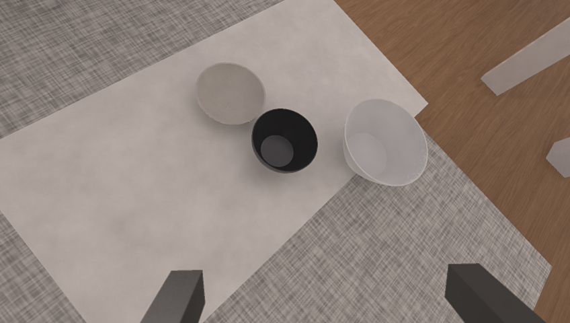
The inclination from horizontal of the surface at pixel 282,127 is 56°.
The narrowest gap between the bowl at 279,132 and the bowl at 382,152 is 3.9 cm.
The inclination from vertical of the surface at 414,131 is 21°.
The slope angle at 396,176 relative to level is 63°.
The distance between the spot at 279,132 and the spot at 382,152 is 18.6 cm.
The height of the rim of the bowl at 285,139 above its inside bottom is 4.5 cm.
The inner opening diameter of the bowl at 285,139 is 9.5 cm.
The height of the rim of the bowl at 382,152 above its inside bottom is 6.2 cm.
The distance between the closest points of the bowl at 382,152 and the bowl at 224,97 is 12.4 cm.
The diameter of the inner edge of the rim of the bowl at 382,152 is 14.0 cm.
